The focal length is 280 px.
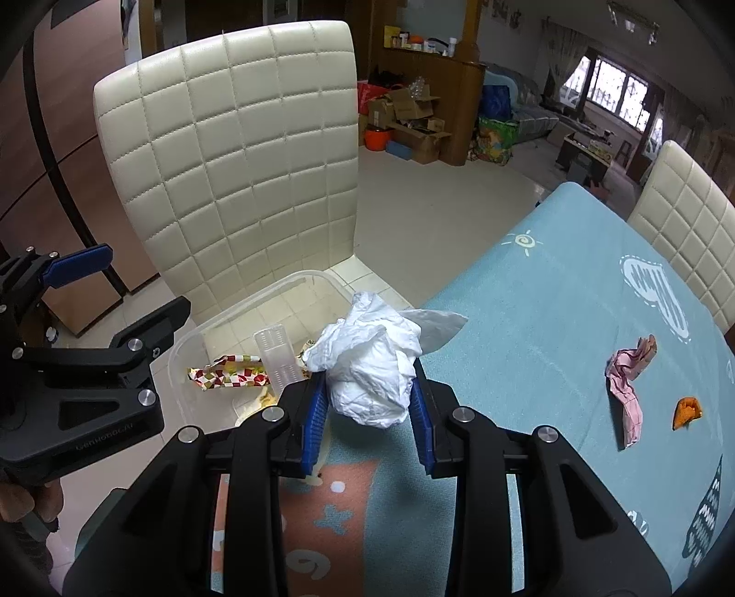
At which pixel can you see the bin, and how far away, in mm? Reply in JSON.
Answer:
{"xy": [276, 287], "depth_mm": 387}

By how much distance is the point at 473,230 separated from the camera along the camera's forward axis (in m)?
1.48

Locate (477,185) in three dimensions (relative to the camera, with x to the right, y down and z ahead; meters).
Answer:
(0.796, -0.789, 1.824)

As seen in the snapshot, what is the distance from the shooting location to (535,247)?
0.25 meters

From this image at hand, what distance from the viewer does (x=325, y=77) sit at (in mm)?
329

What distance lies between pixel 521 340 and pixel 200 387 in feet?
1.28

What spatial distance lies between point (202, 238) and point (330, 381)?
1.277 feet

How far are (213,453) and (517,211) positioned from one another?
79.29 inches

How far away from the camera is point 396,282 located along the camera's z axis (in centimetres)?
121.9

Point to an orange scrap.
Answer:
(687, 411)

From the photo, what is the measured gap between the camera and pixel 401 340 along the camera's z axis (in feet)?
0.32

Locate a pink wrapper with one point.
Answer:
(627,377)

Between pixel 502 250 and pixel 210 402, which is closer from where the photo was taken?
pixel 502 250

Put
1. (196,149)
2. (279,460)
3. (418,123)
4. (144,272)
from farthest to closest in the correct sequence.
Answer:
(418,123) → (144,272) → (196,149) → (279,460)

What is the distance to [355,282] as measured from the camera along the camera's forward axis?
2.024 feet

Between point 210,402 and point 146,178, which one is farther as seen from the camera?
point 210,402

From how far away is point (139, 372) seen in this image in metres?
0.08

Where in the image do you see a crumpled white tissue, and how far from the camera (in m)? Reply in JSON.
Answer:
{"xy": [368, 363], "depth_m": 0.092}

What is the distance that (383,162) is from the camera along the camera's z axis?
1.93 m

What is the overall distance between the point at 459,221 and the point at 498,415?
5.012 ft

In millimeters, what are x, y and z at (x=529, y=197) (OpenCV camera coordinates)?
(1234, -738, 1809)

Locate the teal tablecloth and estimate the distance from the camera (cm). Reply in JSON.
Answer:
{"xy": [551, 299], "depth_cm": 20.6}
